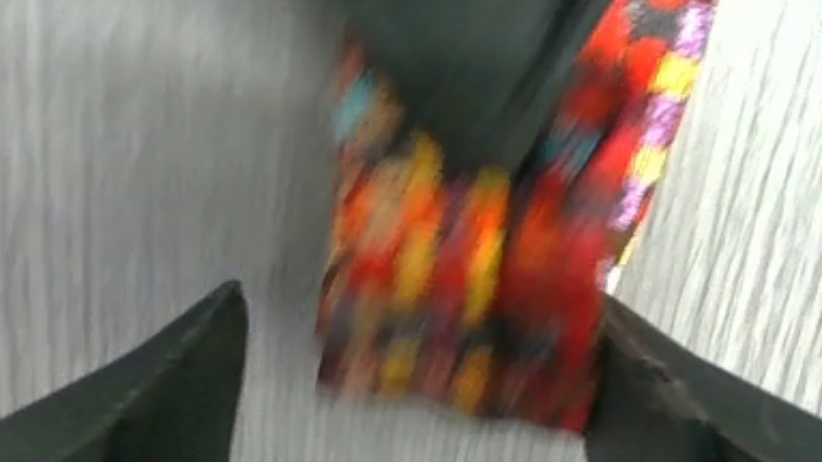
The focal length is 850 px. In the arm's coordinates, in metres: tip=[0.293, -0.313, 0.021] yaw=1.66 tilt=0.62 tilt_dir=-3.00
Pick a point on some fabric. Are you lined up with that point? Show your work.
Fabric: at (464, 280)
Where the gripper would land if it went straight down: (416, 303)
Error right in the picture: about 0.007 m
Error up in the picture: about 0.013 m
Picture right, in the arm's axes = (cos(yaw), sin(yaw)) = (cos(1.66), sin(1.66)) = (-0.089, 0.996)
Picture up, in the arm's axes = (-sin(yaw), cos(yaw)) = (-0.996, -0.089)
Move = error right * picture right + error up * picture up = 0.007 * (-0.089, 0.996) + 0.013 * (-0.996, -0.089) = (-0.014, 0.006) m
Target = tip + move = (0.293, -0.313) + (-0.014, 0.006) = (0.279, -0.307) m
Length of the move = sqrt((-0.014)^2 + 0.006^2) = 0.015 m
Lined up (within 0.02 m)? 0.015 < 0.02, so yes
